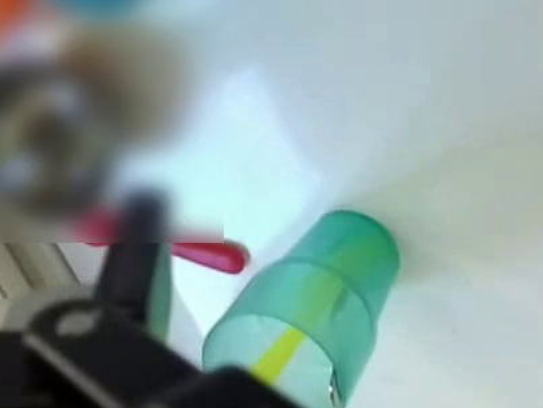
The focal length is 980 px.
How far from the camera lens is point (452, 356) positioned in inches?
26.20

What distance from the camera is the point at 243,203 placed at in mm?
678

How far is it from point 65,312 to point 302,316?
0.426 meters

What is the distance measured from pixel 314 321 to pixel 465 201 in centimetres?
13.7

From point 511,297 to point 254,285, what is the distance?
0.554ft

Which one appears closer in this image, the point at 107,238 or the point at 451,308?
the point at 451,308

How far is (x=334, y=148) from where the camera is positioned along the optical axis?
24.80 inches

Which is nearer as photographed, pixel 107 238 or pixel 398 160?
pixel 398 160

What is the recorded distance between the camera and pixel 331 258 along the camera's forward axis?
0.593 meters

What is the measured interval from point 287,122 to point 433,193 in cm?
10.3

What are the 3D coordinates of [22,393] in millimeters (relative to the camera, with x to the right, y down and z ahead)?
(-28, 21, 113)

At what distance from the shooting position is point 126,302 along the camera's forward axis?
12.6 centimetres

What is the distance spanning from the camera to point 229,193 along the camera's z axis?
0.680 m

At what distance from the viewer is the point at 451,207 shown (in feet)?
2.021

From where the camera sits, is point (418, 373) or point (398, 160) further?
point (418, 373)

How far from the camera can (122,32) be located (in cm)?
66.1

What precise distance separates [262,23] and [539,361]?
0.278m

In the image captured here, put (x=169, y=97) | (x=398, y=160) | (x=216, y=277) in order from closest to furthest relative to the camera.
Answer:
(x=398, y=160)
(x=169, y=97)
(x=216, y=277)

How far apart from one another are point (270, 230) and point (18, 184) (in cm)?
17.7

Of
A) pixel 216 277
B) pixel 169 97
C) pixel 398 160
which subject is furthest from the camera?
pixel 216 277

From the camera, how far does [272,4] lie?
60.6 centimetres

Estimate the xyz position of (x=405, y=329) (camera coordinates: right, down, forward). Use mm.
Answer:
(89, 83, 671)

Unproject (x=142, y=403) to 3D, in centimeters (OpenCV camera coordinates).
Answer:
(-1.3, 1.9, 9.7)
